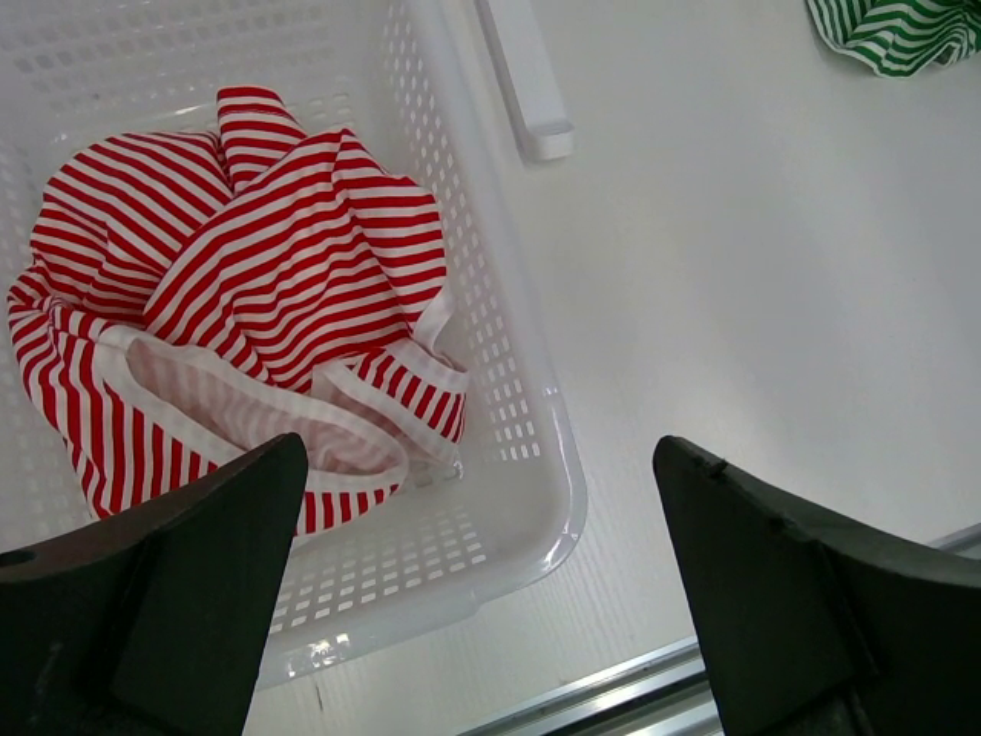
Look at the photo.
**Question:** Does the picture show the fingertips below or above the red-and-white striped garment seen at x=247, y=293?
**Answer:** Below

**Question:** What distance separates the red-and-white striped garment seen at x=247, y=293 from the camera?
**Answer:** 28.7 cm

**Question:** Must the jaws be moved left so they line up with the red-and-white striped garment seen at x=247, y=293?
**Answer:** Yes

